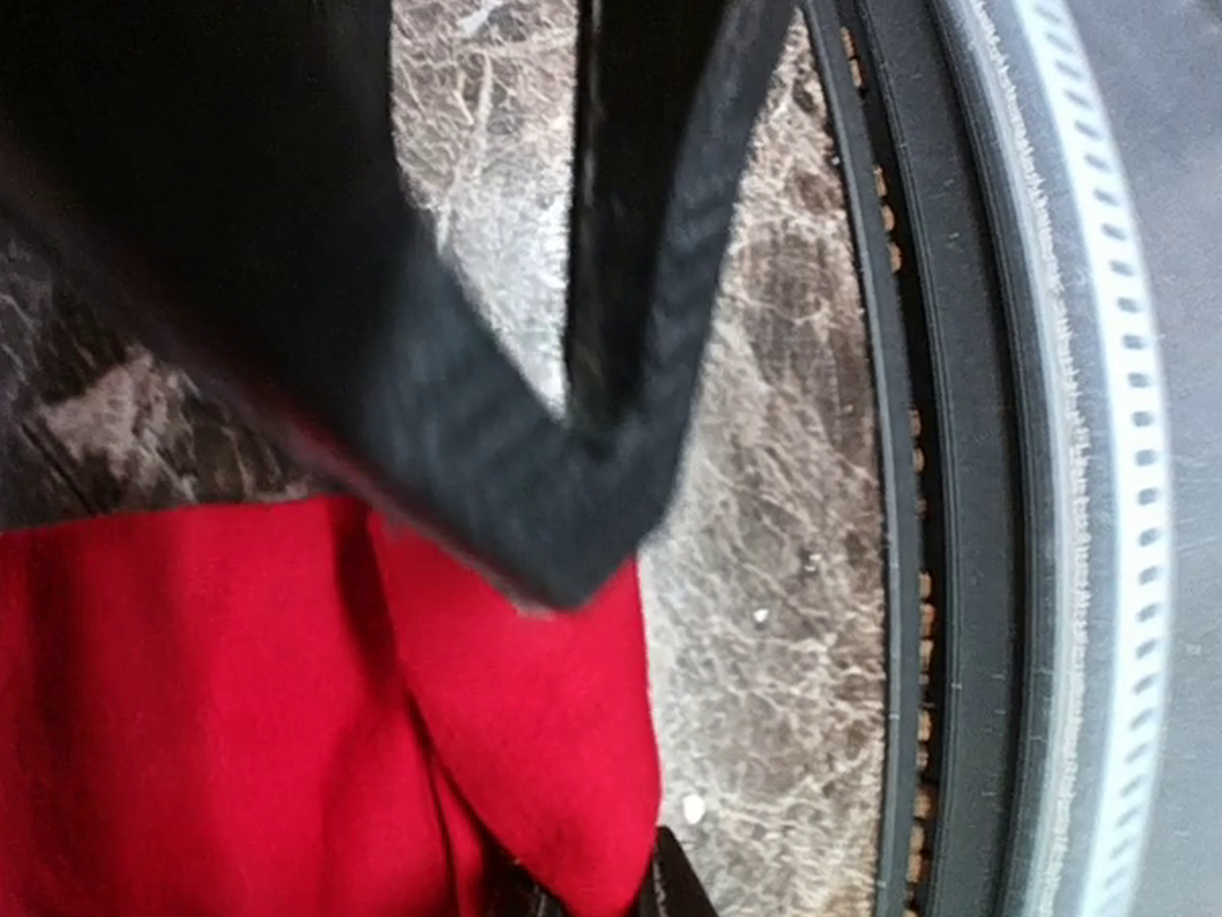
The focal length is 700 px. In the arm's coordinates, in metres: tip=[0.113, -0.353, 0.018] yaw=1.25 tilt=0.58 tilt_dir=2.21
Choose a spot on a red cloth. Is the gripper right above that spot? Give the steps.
Red cloth: at (241, 726)
Going straight down, the gripper lands at: (574, 822)
Offset right in the image ≈ -0.046 m
Offset up in the image ≈ 0.022 m
Image right, in the arm's axes = (cos(yaw), sin(yaw)) = (cos(1.25), sin(1.25)) = (0.315, 0.949)
Image up, in the arm's axes = (-sin(yaw), cos(yaw)) = (-0.949, 0.315)
Move = offset right × image right + offset up × image up = -0.046 × (0.315, 0.949) + 0.022 × (-0.949, 0.315) = (-0.035, -0.037) m
Goal = tip + move = (0.113, -0.353) + (-0.035, -0.037) = (0.078, -0.390) m
Length of the move = √((-0.035)² + (-0.037)²) = 0.051 m
Lined up (within 0.02 m)? 0.051 ≥ 0.02, so no
